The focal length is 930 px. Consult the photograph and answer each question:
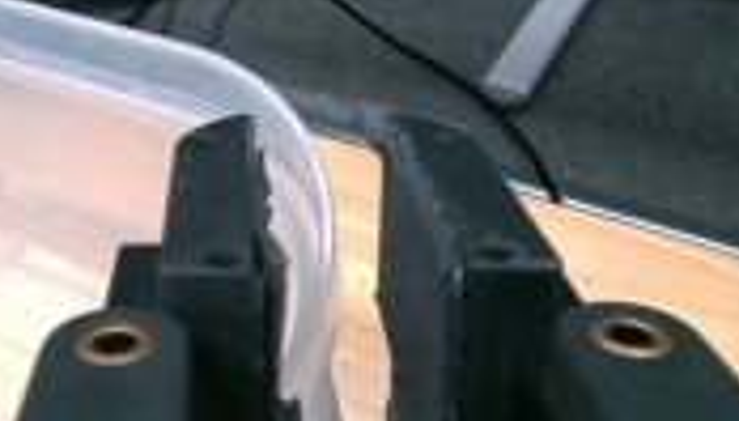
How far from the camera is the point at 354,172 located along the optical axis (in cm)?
31.1

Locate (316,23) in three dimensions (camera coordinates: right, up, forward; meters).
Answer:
(-0.091, 0.310, 1.512)

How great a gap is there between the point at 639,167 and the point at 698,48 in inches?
11.77

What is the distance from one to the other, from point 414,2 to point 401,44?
12.4 centimetres

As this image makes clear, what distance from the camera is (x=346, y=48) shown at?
1.461 m

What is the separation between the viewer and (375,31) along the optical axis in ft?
4.879

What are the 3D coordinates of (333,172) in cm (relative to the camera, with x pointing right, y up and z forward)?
(-1.3, 1.3, 31.1)

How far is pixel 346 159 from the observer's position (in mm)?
316

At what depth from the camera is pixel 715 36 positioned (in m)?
1.489

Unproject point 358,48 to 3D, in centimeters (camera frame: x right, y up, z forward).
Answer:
(-2.0, 25.7, 146.1)

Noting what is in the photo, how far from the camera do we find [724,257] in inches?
11.28

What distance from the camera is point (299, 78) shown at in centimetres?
140.3

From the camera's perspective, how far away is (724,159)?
129.2 cm

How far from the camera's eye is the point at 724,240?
119.5 cm
